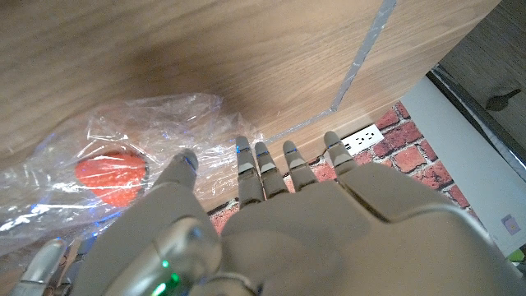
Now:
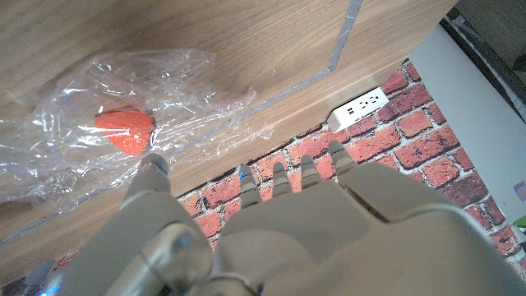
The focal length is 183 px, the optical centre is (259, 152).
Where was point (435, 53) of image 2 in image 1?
[416, 91]
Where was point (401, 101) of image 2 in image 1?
[395, 137]
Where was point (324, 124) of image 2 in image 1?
[321, 157]
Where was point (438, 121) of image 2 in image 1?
[431, 157]
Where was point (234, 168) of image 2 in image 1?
[227, 201]
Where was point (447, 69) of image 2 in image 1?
[428, 106]
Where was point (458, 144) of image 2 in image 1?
[452, 181]
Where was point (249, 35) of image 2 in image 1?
[258, 80]
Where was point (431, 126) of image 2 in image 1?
[425, 162]
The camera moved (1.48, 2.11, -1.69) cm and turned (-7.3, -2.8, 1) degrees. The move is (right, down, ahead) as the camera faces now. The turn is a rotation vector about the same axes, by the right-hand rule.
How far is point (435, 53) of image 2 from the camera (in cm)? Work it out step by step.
Match in image 1: (416, 91)
Lens distortion: small, but non-square pixels can throw off triangulation
Depth ≈ 121.7 cm
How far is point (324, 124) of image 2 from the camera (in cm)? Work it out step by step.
Match in image 1: (321, 157)
Lens distortion: small
Corrected for the turn = (321, 157) rotated by (7.3, 2.8, -1) degrees = (331, 132)
Disparity in y = 132 - 124 = 8 px, too small to triangulate
Depth ≈ 55.7 cm
